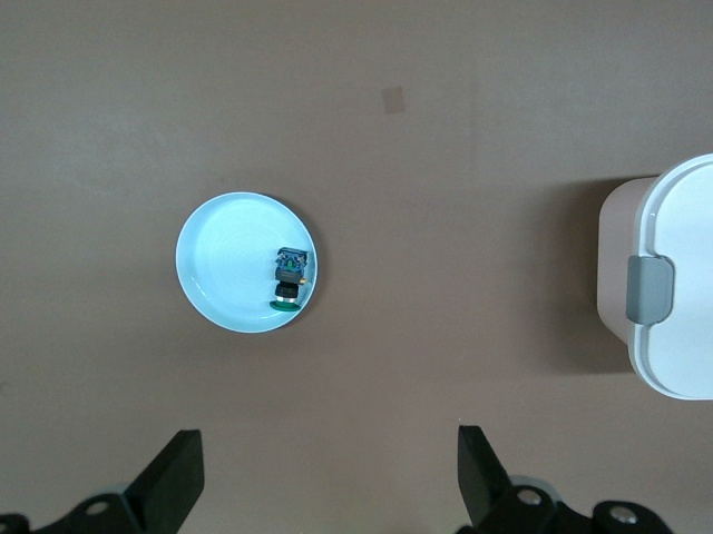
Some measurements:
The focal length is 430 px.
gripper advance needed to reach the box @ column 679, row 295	9.2 inches
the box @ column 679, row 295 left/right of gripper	right
